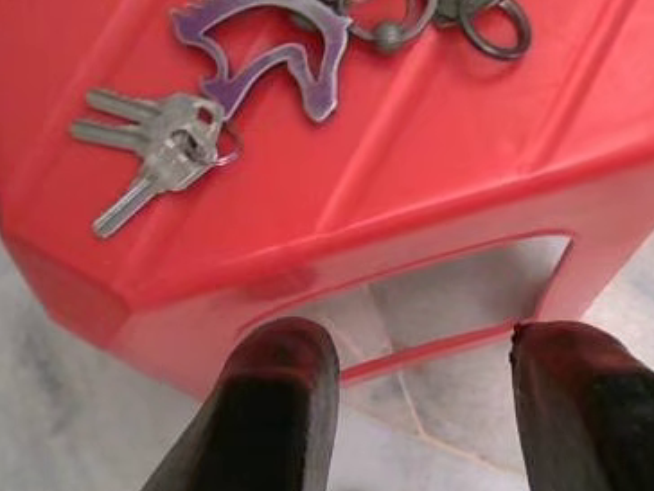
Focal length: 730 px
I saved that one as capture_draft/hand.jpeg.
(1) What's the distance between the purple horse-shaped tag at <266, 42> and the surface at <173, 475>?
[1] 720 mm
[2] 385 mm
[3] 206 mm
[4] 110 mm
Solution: [3]
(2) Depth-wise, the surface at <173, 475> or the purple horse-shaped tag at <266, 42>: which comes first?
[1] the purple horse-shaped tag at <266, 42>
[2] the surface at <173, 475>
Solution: [2]
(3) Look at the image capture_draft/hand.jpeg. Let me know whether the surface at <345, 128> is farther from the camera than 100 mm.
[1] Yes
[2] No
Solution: [1]
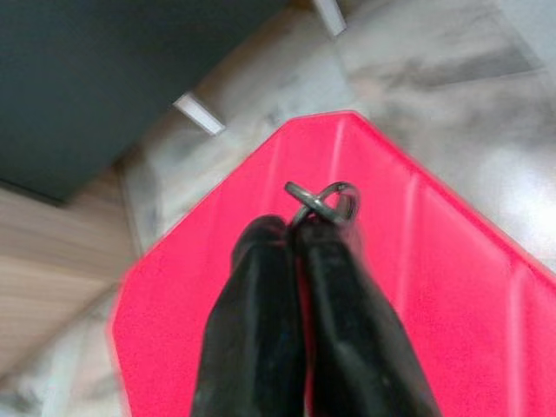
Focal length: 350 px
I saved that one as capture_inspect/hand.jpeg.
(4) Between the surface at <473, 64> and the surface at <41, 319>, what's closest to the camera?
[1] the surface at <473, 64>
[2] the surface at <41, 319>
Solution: [1]
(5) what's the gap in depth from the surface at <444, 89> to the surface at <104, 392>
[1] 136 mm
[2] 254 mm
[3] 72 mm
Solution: [1]
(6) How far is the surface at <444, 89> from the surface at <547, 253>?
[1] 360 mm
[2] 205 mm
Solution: [1]
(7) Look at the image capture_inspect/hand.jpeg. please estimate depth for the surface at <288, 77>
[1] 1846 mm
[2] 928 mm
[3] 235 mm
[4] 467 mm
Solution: [2]
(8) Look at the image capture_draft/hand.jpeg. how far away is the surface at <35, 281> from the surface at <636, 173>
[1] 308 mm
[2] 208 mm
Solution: [2]
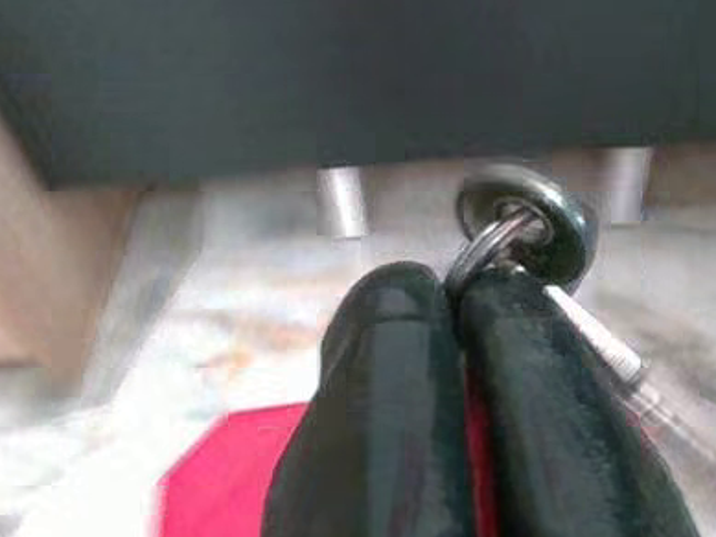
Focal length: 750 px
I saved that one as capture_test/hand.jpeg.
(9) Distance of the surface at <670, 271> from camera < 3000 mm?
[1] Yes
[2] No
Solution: [1]
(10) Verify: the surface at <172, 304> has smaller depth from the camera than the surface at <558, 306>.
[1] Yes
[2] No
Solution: [2]
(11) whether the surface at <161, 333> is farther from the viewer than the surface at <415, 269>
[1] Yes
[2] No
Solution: [1]
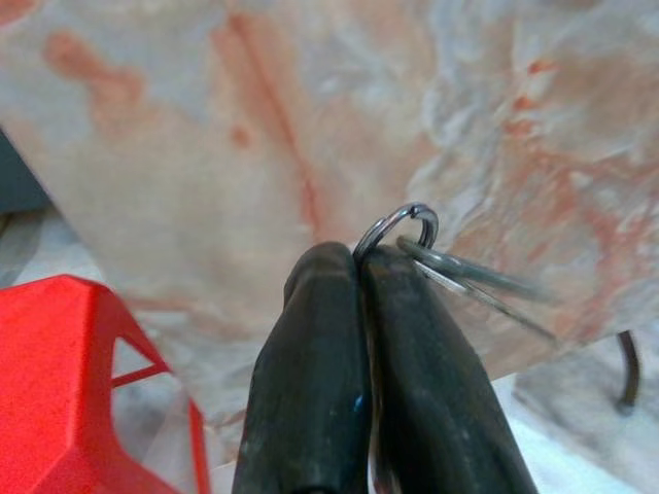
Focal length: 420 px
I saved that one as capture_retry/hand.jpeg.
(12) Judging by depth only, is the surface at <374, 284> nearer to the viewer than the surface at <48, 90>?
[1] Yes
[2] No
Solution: [1]
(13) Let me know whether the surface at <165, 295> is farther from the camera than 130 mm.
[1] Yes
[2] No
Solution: [1]
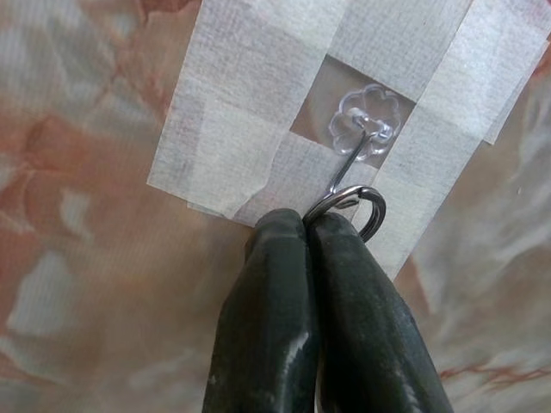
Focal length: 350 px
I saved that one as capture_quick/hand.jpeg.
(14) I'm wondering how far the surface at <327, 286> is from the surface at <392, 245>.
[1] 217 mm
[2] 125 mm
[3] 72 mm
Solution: [3]
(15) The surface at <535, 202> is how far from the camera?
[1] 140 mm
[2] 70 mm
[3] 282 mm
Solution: [1]
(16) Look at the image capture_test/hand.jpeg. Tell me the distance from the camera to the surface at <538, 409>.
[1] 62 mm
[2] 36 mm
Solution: [1]
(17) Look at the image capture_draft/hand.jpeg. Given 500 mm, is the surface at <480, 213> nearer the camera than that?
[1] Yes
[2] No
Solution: [1]
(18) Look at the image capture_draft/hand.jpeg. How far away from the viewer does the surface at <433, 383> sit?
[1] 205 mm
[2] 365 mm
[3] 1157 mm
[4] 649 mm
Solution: [4]
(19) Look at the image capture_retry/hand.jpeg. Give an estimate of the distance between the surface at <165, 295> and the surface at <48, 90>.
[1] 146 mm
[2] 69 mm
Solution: [1]
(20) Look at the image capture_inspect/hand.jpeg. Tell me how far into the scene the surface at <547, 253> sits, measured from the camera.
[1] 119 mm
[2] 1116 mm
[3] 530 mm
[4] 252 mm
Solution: [3]
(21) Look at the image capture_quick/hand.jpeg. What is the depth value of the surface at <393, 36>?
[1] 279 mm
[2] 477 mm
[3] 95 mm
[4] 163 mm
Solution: [3]
